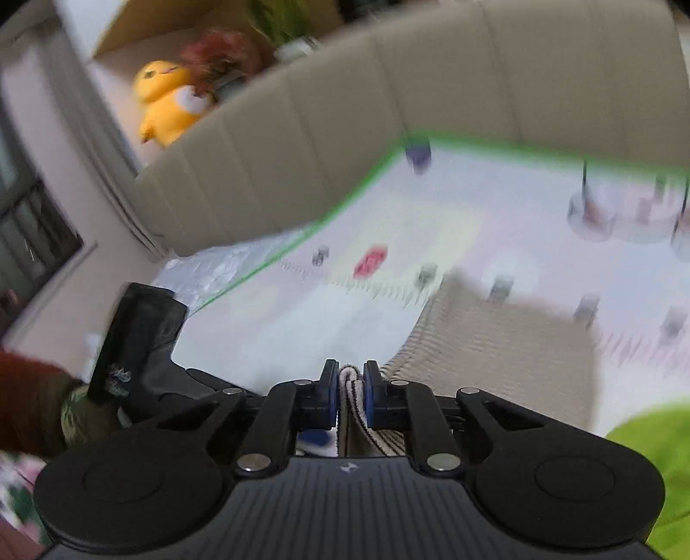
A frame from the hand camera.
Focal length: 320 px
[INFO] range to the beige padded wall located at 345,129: 50 centimeters
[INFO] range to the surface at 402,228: 47 centimeters
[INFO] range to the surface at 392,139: 48 centimeters
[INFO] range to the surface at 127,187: 136 centimeters
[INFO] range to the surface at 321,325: 41 centimeters
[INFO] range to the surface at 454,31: 32 centimeters
